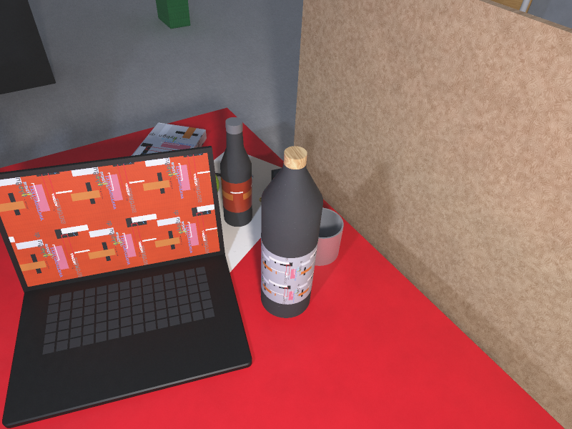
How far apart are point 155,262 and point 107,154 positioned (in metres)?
0.411

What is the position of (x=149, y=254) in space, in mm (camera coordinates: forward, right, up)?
(771, -247, -71)

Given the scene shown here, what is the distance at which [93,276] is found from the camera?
2.489 feet

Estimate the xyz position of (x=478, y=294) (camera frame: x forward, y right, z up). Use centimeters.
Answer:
(101.8, 45.8, -19.1)

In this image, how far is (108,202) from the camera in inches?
27.92

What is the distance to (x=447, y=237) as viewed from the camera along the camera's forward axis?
3.411 feet

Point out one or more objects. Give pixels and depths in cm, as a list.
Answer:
- laptop [117, 282]: 75.8 cm
- bottle [236, 176]: 80.1 cm

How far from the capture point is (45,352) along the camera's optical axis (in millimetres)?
655

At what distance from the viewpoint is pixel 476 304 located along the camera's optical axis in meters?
1.035

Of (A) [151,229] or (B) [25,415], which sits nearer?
(B) [25,415]

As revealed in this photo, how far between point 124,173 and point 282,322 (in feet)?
1.179

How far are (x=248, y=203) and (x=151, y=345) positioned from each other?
0.326 m

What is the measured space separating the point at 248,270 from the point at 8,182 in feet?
1.356

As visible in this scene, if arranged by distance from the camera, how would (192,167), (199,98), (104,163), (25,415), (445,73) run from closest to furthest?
1. (25,415)
2. (104,163)
3. (192,167)
4. (445,73)
5. (199,98)

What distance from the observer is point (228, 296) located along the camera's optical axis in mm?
746

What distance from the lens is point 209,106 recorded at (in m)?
2.557

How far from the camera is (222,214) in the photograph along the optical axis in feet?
3.004

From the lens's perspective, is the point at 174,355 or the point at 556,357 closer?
the point at 174,355
